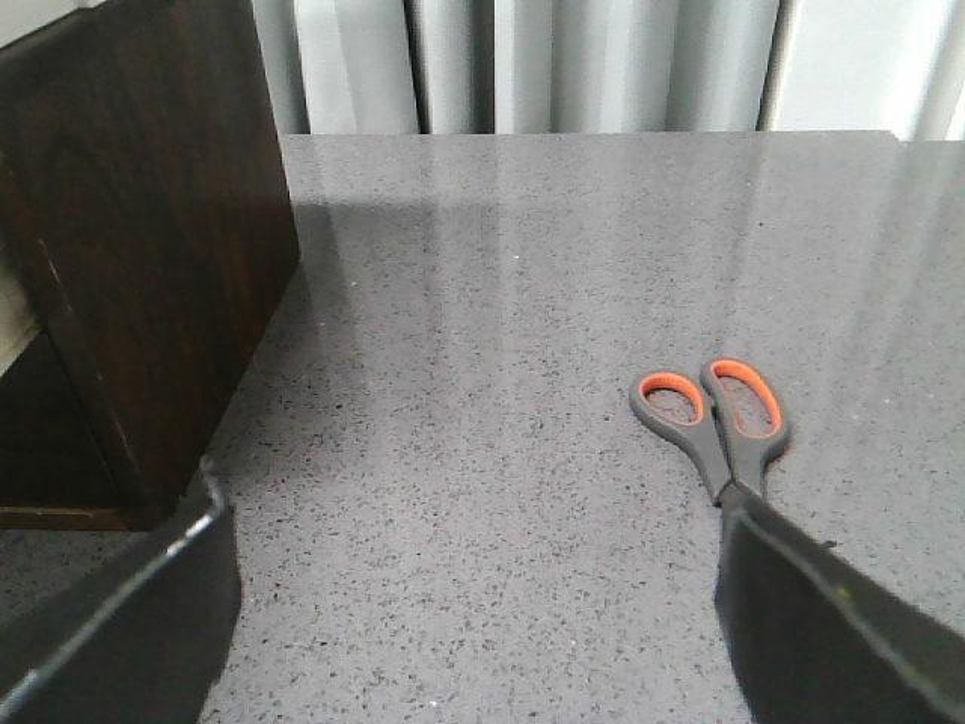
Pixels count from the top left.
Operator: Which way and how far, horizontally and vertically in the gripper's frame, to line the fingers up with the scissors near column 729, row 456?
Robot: You'd move 12.0 centimetres to the right and 10.6 centimetres down.
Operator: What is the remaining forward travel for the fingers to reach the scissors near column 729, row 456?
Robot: Something like 21.9 centimetres.
